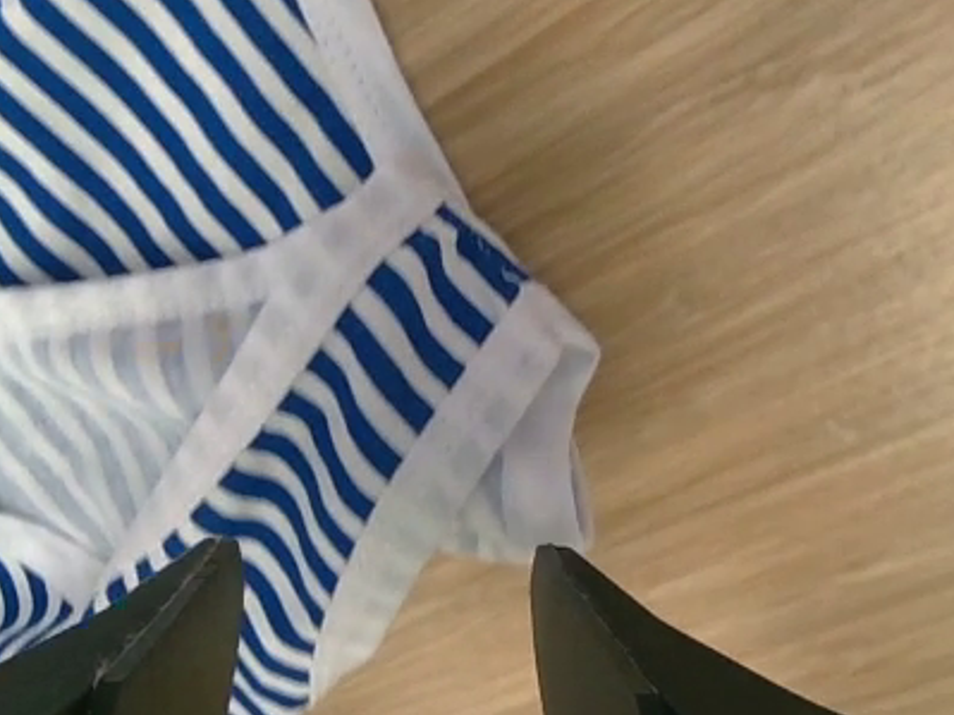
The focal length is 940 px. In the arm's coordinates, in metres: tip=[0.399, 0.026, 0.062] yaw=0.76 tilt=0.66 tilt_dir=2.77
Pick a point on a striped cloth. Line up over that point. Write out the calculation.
Striped cloth: at (63, 254)
Going straight down, the gripper lands at: (444, 497)
Gap right in the image ≈ -0.086 m
Gap up in the image ≈ 0.043 m
Image right, in the arm's axes = (cos(yaw), sin(yaw)) = (cos(0.76), sin(0.76)) = (0.725, 0.689)
Image up, in the arm's axes = (-sin(yaw), cos(yaw)) = (-0.689, 0.725)
Move = gap right · image right + gap up · image up = -0.086 · (0.725, 0.689) + 0.043 · (-0.689, 0.725) = (-0.092, -0.028) m
Goal = tip + move = (0.399, 0.026) + (-0.092, -0.028) = (0.307, -0.002) m
Distance to move = √((-0.092)² + (-0.028)²) = 0.096 m
Lined up to begin with (within 0.02 m)? 0.096 ≥ 0.02, so no
